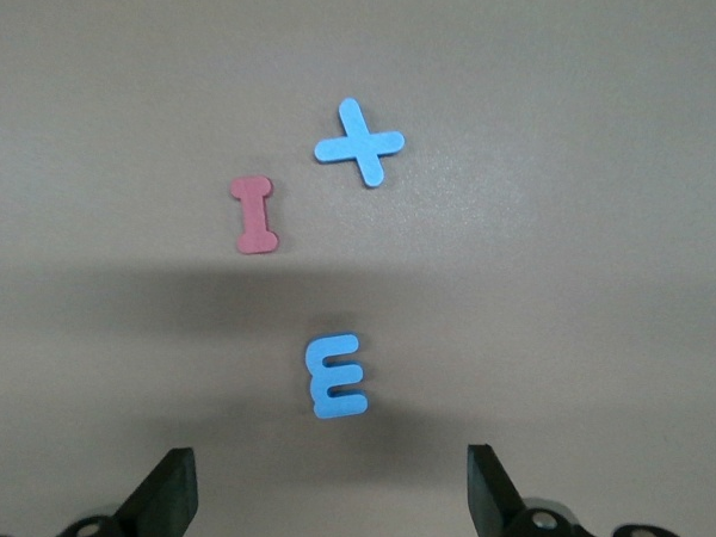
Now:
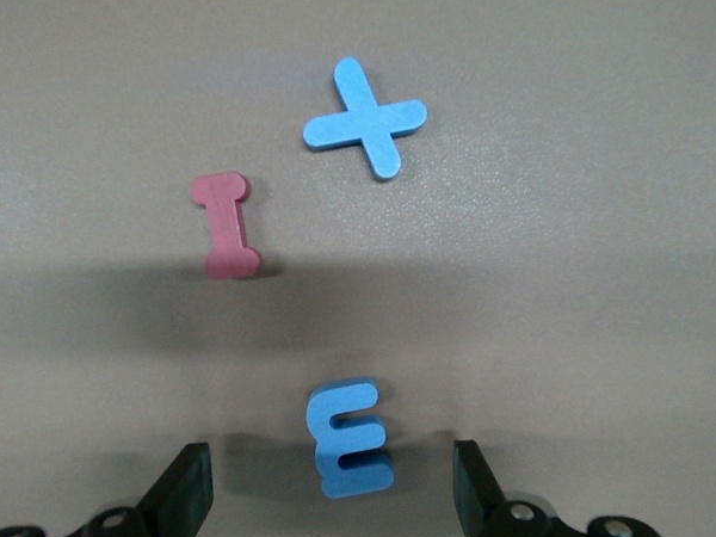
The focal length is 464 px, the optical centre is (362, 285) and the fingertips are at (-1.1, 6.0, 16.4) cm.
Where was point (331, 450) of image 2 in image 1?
[322, 382]
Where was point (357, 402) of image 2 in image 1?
[344, 348]
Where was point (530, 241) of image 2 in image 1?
[475, 238]
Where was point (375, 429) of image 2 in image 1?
[356, 369]
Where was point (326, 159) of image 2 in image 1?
[329, 169]
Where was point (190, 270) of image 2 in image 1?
[225, 246]
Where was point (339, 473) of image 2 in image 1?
[327, 399]
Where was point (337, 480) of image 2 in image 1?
[325, 404]
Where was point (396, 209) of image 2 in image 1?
[379, 209]
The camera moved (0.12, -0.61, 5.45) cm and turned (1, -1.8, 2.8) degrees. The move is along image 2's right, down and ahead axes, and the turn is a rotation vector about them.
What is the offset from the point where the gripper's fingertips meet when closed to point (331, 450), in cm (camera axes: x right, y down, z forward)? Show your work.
Same point in image 1: (322, 382)
Lens distortion: small
With the camera's turn undone = (322, 382) rotated by (-1, 1.8, -2.8) degrees = (342, 392)
Disparity in y = 392 - 450 = -58 px
Pixels from centre = 392 - 285 = 107 px
Depth = (focal length * move down - pixels from centre * move ahead) / disparity = (464 * (-0.61) - 107 * 5.45) / (-58) = (-283.04 - 583.15) / (-58) = -866.19 / (-58) = 14.9 cm
Right of the camera = (x - centre x) * depth / focal length = (331 - 362) * 14.9 / 464 = -1.0 cm
Down from the camera = (y - centre y) * depth / focal length = (450 - 285) * 14.9 / 464 = 5.3 cm
Offset = (right, down, depth) - fingertips = (-1.0, 5.3, 14.9) - (-1.1, 6.0, 16.4) = (0.1, -0.7, -1.5) cm
Would the fingertips close on that exact spot? yes
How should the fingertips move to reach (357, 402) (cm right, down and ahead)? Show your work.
Same point in image 1: (344, 348)
Lens distortion: small
With the camera's turn undone = (344, 348) rotated by (-1, 1.8, -2.8) degrees = (362, 357)
Disparity in y = 357 - 402 = -45 px
Pixels from centre = 357 - 285 = 72 px
Depth = (focal length * move down - pixels from centre * move ahead) / disparity = (464 * (-0.61) - 72 * 5.45) / (-45) = (-283.04 - 392.4) / (-45) = -675.44 / (-45) = 15.0 cm
Right of the camera = (x - centre x) * depth / focal length = (357 - 362) * 15.0 / 464 = -0.2 cm
Down from the camera = (y - centre y) * depth / focal length = (402 - 285) * 15.0 / 464 = 3.8 cm
Offset = (right, down, depth) - fingertips = (-0.2, 3.8, 15.0) - (-1.1, 6.0, 16.4) = (0.9, -2.2, -1.4) cm
Would the fingertips close on that exact spot? no
